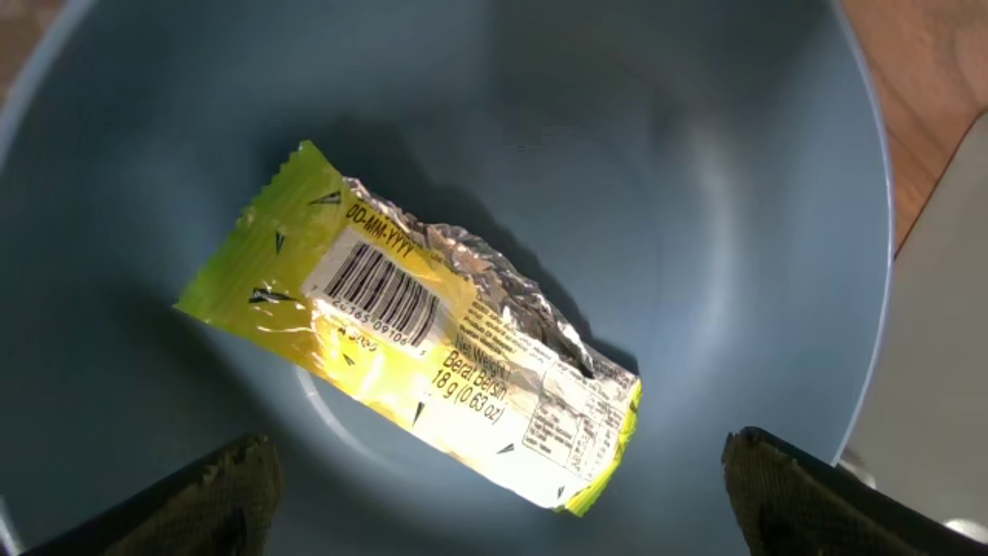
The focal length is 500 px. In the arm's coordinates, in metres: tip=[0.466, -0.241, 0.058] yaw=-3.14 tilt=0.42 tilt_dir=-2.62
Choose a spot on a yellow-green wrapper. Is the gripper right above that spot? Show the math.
Yellow-green wrapper: pixel (414, 368)
Where the gripper would land: (452, 392)
Gap right in the image ≈ -0.008 m
Gap up in the image ≈ 0.008 m
Image right, in the arm's axes = (cos(yaw), sin(yaw)) = (cos(-3.14), sin(-3.14)) = (-1.000, -0.002)
Image up, in the arm's axes = (-sin(yaw), cos(yaw)) = (0.002, -1.000)
Move = gap right × image right + gap up × image up = -0.008 × (-1.000, -0.002) + 0.008 × (0.002, -1.000) = (0.008, -0.008) m
Target = tip + move = (0.466, -0.241) + (0.008, -0.008) = (0.474, -0.249) m
Length of the move = √(0.008² + (-0.008)²) = 0.011 m
Lined up (within 0.02 m)? 0.011 < 0.02, so yes
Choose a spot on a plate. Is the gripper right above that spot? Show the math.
Plate: pixel (695, 184)
Where the gripper would land: (452, 392)
Gap right in the image ≈ 0.083 m
Gap up in the image ≈ 0.048 m
Image right, in the arm's axes = (cos(yaw), sin(yaw)) = (cos(-3.14), sin(-3.14)) = (-1.000, -0.002)
Image up, in the arm's axes = (-sin(yaw), cos(yaw)) = (0.002, -1.000)
Move = gap right × image right + gap up × image up = 0.083 × (-1.000, -0.002) + 0.048 × (0.002, -1.000) = (-0.083, -0.048) m
Target = tip + move = (0.466, -0.241) + (-0.083, -0.048) = (0.383, -0.289) m
Length of the move = √((-0.083)² + (-0.048)²) = 0.096 m
Lined up (within 0.02 m)? 0.096 ≥ 0.02, so no
